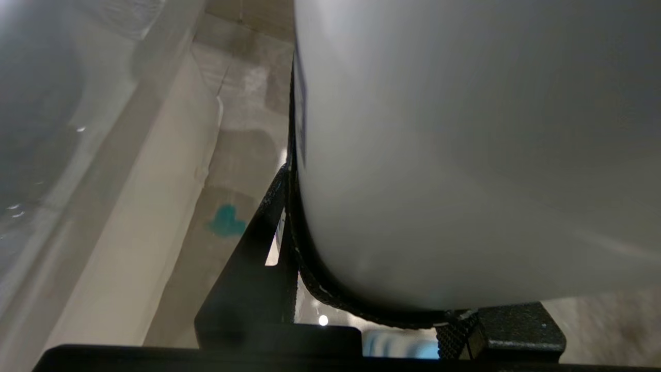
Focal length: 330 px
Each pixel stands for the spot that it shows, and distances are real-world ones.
range the spot at (219,186) to the spot at (144,312):
17.2 centimeters.
the spot at (144,312) vs the spot at (219,186) farther:
The spot at (219,186).
distance camera to the spot at (176,282):
39.8 centimeters.
the spot at (244,33) or the spot at (181,330) nearer camera:
The spot at (181,330).
lens-to-spot at (159,275) distance:
37.8 centimeters.
the spot at (212,216) camera range:
43.3 centimeters.
Distance (the spot at (176,282), the spot at (159,275)):
2.7 centimeters.
